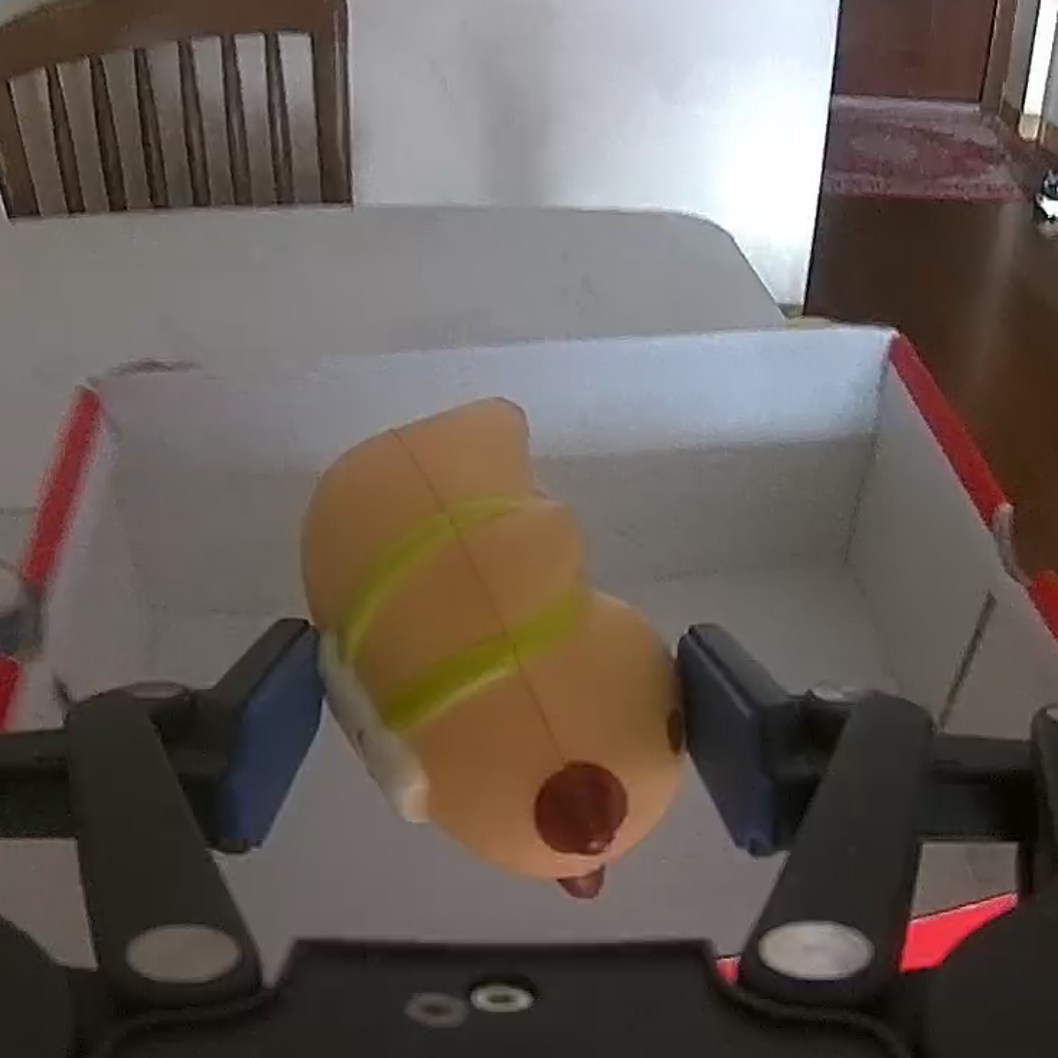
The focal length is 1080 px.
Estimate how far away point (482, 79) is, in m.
1.30
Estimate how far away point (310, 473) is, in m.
0.36
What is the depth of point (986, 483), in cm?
29.0
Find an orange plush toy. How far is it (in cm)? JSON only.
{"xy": [508, 701], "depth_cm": 12.7}
